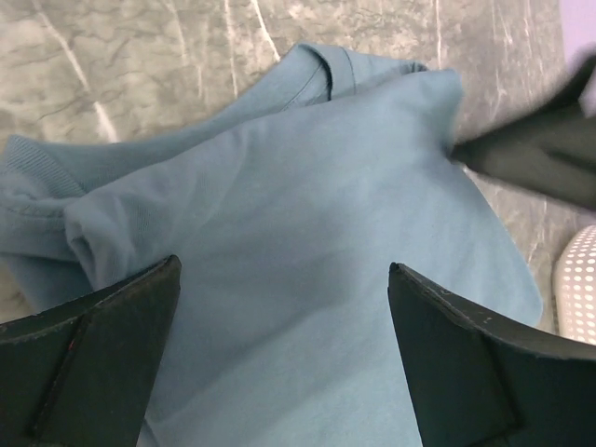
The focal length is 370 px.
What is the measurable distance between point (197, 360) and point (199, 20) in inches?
6.01

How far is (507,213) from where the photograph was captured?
0.389m

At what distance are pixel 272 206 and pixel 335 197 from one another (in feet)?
0.131

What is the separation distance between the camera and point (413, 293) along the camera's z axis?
0.117 meters

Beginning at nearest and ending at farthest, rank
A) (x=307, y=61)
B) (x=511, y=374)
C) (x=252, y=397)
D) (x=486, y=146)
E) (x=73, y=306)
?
(x=511, y=374) → (x=73, y=306) → (x=252, y=397) → (x=307, y=61) → (x=486, y=146)

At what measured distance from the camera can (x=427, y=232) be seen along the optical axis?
24.7cm

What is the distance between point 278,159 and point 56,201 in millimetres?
94

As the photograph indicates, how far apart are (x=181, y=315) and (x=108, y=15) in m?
0.124

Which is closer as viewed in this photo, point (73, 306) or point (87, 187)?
point (73, 306)

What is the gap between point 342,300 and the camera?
196 millimetres

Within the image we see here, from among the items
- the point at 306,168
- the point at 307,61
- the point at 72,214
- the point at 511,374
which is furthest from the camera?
the point at 307,61

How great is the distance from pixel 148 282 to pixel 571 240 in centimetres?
57.5

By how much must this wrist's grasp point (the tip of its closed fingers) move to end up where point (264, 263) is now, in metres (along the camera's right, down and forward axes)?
(-0.009, 0.000, 0.022)

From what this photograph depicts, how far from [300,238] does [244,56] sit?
9.7 cm

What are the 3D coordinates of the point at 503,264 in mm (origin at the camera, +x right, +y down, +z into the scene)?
(172, 32, 302)

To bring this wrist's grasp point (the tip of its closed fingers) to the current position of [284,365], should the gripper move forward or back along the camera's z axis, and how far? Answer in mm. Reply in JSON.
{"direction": "forward", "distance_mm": 22}

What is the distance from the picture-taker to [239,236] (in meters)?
0.165

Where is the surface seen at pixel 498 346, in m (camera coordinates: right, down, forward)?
(0.038, 0.023, 0.068)

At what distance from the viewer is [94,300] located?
0.323ft

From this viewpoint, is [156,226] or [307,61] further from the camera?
[307,61]

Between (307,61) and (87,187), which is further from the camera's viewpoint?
(307,61)

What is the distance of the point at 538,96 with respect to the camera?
0.452 meters

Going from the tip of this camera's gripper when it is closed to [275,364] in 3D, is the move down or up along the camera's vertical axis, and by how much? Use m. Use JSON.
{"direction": "down", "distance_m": 0.047}

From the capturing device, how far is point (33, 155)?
0.126 m

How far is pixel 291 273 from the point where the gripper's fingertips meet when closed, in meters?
0.031

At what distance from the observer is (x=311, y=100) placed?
0.209 meters

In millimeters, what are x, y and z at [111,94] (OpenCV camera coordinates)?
(-74, -52, 144)
